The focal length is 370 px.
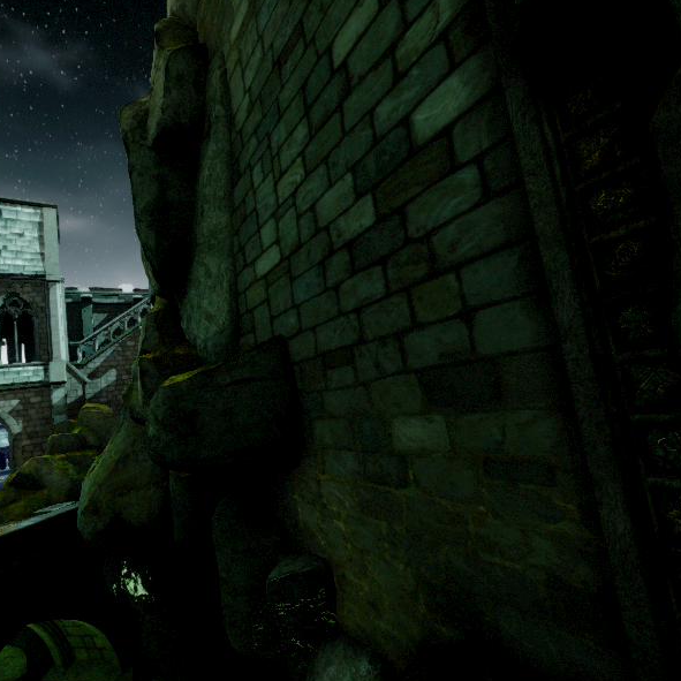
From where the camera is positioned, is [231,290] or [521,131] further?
[231,290]

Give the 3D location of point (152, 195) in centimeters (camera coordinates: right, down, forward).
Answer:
(-465, -359, 911)

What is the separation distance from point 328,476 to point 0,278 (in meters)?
26.2

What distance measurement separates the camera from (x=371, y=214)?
4.41m

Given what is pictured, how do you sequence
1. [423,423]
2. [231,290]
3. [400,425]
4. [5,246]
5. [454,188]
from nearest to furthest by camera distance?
[454,188], [423,423], [400,425], [231,290], [5,246]

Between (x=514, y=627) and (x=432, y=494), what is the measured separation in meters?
1.22

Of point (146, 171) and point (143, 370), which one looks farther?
point (143, 370)

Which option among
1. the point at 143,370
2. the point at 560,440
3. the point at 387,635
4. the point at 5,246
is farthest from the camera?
the point at 5,246

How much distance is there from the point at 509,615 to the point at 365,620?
7.85 feet

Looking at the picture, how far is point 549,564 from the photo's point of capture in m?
2.94

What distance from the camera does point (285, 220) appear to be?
20.0 feet

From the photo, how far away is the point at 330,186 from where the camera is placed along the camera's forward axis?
505 centimetres

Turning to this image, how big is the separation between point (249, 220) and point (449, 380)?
5.36 metres

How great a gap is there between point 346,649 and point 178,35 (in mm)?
13179

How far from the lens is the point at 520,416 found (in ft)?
10.1

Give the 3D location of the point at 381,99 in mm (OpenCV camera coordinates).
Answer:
(465, -2704, 4183)

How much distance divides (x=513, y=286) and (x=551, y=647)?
292cm

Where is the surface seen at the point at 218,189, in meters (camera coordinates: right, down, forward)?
(-2.68, -3.31, 8.09)

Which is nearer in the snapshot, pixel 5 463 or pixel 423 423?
pixel 423 423

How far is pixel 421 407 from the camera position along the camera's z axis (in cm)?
393

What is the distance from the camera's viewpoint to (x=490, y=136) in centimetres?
318

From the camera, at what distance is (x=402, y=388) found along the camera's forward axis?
4129 millimetres

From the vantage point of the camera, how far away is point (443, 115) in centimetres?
355
